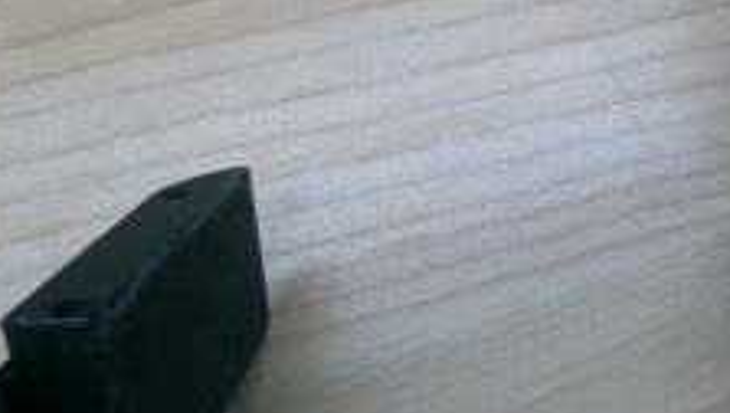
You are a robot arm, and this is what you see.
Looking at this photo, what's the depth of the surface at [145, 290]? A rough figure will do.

Around 3in.

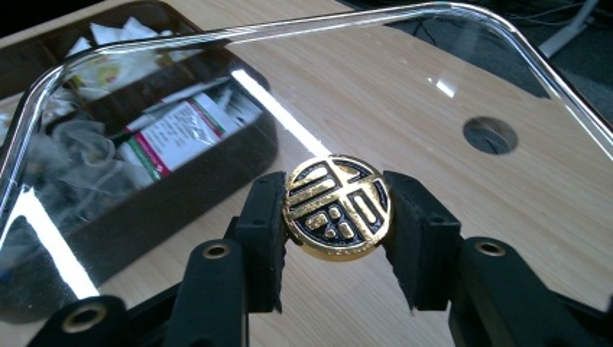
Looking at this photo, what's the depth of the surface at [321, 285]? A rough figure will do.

Around 9in.

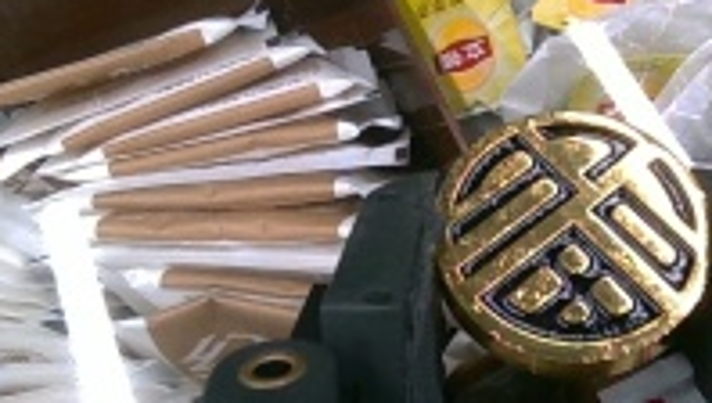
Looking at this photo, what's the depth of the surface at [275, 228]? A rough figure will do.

Around 5in.

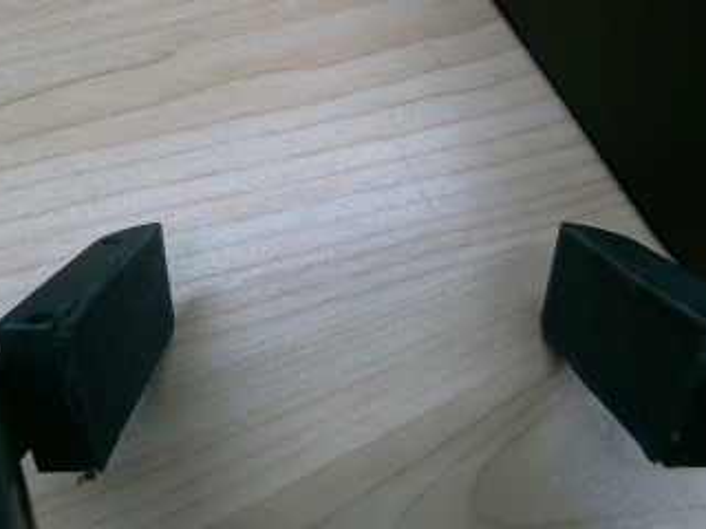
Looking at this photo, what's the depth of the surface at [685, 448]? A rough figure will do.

Around 3in.

